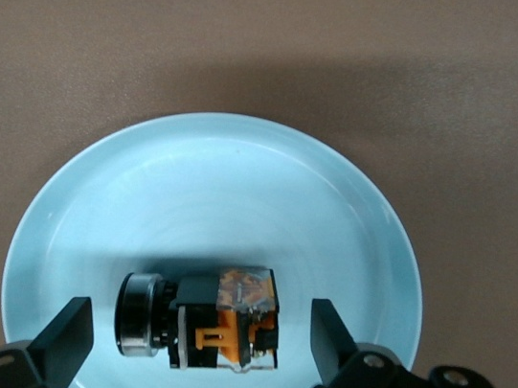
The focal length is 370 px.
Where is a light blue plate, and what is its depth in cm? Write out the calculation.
Pixel: (176, 195)
Endpoints: (8, 258), (414, 258)
Span in pixels = 414 − 8 = 406 px
Actual span ≈ 17.4 cm
Distance from the camera = focal length × actual span / span in pixels = 370 × 17.4 / 406 = 15.9 cm
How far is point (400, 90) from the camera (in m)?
0.161
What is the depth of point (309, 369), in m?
0.182
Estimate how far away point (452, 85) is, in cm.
16.0
